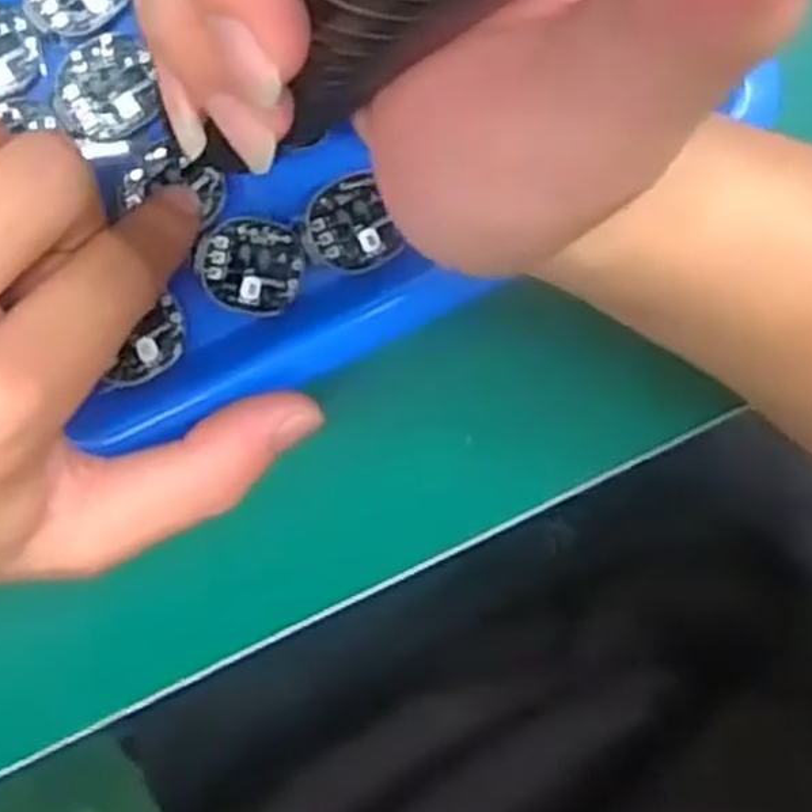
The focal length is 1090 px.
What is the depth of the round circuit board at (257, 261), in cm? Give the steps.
Opposite edges: (194, 267), (306, 267)
True size: about 2.9 cm
Size in pixels = 306 - 194 = 112 px
Distance from the camera = focal length * true size / size in pixels = 1090 * 2.9 / 112 = 28.2 cm
